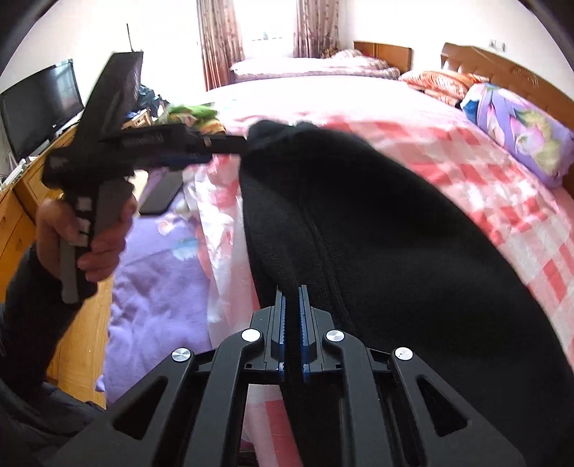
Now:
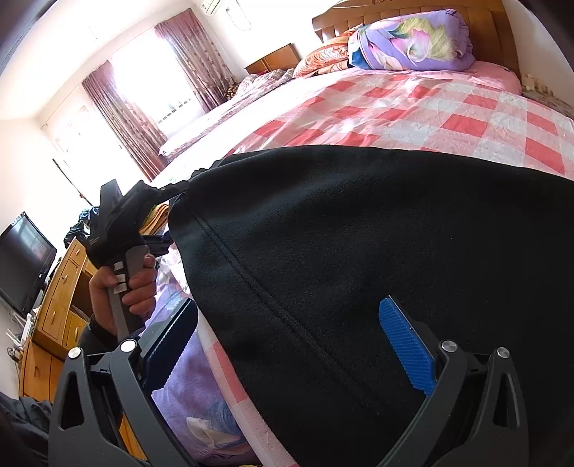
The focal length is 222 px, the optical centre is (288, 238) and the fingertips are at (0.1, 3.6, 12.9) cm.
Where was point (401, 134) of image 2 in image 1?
[519, 253]
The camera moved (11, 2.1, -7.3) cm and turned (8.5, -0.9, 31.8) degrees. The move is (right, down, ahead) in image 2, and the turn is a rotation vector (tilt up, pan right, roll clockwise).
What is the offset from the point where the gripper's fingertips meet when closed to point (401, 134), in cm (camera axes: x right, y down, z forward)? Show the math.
In image 1: (519, 253)
Lens distortion: too large to triangulate
Depth ≈ 23.0 cm
Right of the camera ≈ 14.2 cm
Down from the camera ≈ -13.1 cm
From the fingertips = (right, down, depth) - fingertips = (14.2, -13.1, 23.0) - (0.1, 3.6, 12.9) = (14.1, -16.7, 10.1) cm
Would closing now pinch that exact spot? no
